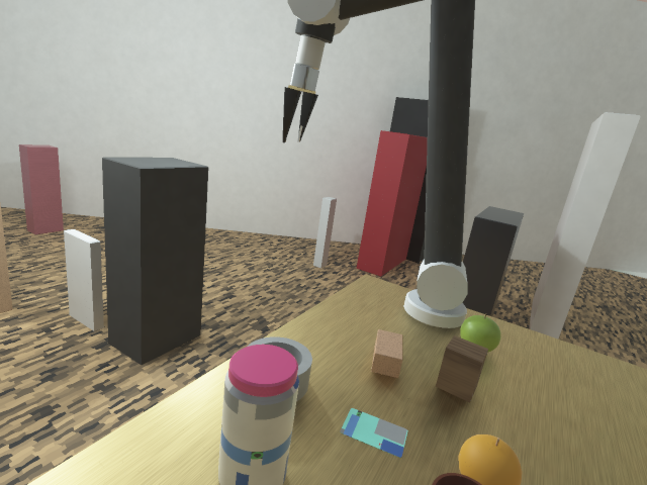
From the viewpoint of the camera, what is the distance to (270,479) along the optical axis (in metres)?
0.40

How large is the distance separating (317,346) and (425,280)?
11.42 inches

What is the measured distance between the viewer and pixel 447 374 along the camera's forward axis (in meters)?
0.63

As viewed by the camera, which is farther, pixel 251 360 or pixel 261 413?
pixel 251 360

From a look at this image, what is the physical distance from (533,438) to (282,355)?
419 millimetres

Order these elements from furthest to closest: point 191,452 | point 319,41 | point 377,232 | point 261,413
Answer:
point 377,232 → point 319,41 → point 191,452 → point 261,413

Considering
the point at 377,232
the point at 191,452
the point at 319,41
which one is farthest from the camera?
the point at 377,232

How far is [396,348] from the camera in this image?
0.67 metres

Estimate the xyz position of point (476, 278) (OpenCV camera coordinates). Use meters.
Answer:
(0.833, 0.195, 2.046)

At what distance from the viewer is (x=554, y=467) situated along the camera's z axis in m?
0.51

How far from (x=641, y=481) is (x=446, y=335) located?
14.51 inches

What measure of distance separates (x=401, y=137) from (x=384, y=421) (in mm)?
2411

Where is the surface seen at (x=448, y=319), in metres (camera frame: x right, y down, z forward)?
(0.277, 0.172, 0.836)

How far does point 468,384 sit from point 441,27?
0.66m

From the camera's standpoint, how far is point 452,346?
0.63 meters

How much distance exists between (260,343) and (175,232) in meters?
1.10

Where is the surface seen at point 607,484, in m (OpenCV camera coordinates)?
(0.373, 0.318, 0.494)

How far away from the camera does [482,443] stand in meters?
0.45

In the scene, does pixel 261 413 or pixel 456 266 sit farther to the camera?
pixel 456 266

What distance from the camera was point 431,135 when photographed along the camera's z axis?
791mm

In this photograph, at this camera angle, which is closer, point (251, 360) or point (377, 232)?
point (251, 360)

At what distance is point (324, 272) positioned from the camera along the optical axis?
2900 millimetres

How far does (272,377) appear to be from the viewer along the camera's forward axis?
0.37 meters
